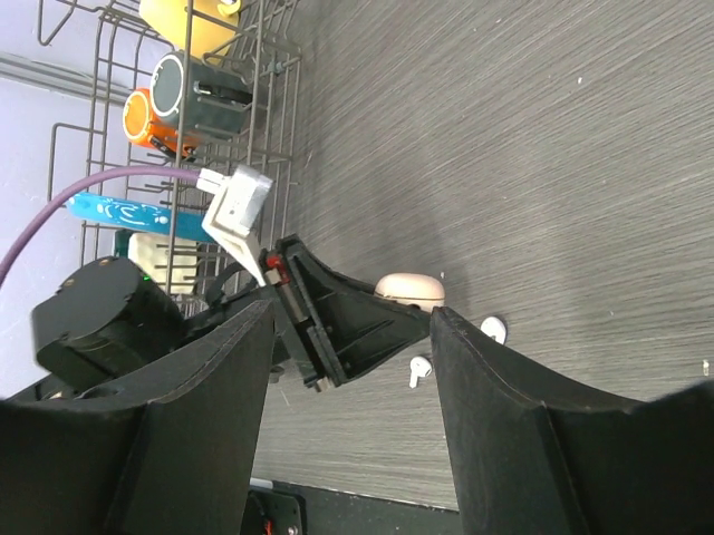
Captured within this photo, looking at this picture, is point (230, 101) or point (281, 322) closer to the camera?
point (281, 322)

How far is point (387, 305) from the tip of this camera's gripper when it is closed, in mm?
155

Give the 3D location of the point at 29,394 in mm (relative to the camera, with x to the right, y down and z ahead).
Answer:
(-216, 84, 284)

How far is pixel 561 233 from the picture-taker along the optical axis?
297 mm

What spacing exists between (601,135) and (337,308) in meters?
0.205

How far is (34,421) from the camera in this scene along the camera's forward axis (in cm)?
4.3

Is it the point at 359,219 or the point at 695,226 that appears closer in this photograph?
the point at 695,226

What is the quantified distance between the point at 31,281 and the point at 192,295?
302 mm

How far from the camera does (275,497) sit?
1.727ft

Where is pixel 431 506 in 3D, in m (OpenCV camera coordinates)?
(0.061, 0.203, 0.367)

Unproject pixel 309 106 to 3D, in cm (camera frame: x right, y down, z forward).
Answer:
(-5.9, -19.2, 52.1)

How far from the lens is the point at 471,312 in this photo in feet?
1.135

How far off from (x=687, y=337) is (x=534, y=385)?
223 millimetres

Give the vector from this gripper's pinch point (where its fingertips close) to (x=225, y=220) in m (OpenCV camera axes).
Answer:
(-0.077, -0.046, 0.113)

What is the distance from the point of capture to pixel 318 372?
28.6 cm

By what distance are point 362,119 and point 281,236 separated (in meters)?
0.181

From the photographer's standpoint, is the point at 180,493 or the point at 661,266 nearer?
the point at 180,493

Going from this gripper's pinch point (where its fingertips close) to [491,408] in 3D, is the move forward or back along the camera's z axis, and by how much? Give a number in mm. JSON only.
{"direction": "back", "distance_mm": 66}

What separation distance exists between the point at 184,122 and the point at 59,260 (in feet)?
1.378

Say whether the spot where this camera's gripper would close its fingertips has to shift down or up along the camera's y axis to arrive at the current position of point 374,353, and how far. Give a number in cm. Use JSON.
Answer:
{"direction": "down", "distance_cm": 4.3}

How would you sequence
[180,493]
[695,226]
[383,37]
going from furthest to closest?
1. [383,37]
2. [695,226]
3. [180,493]

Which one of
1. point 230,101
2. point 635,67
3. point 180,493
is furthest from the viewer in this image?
point 230,101

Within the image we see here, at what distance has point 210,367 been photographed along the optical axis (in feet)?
0.299

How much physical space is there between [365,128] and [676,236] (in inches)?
11.52

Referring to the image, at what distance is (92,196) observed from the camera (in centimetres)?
39.8

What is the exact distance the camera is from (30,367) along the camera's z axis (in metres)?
0.684

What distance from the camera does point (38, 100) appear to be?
0.780m
